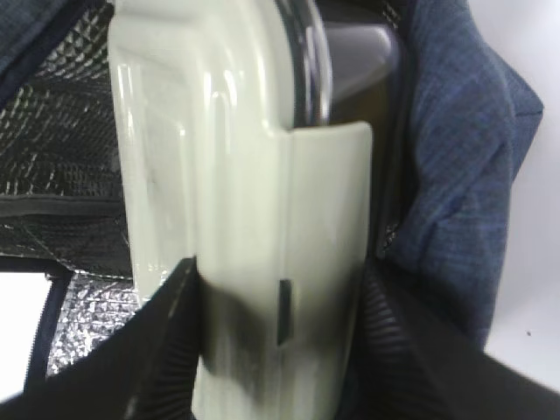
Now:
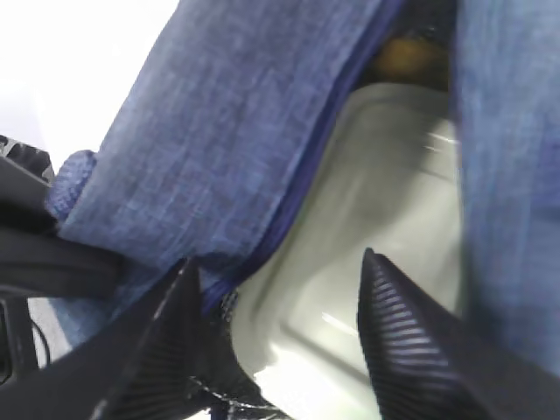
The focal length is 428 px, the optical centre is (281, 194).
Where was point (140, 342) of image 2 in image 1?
on the gripper
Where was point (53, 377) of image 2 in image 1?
on the gripper
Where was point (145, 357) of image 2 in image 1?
on the gripper
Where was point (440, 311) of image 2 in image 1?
on the gripper
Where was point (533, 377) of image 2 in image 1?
on the gripper
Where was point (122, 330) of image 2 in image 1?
on the gripper
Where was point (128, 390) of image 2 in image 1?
on the gripper
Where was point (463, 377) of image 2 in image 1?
on the gripper
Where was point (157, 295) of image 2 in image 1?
on the gripper
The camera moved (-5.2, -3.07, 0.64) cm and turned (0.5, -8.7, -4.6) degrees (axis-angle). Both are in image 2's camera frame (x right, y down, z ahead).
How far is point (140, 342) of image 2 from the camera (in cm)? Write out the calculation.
Same point in image 1: it moves with the camera, so can't triangulate
Depth ≈ 7.6 cm
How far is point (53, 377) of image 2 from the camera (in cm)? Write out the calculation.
Same point in image 1: it moves with the camera, so can't triangulate
Depth ≈ 6.6 cm
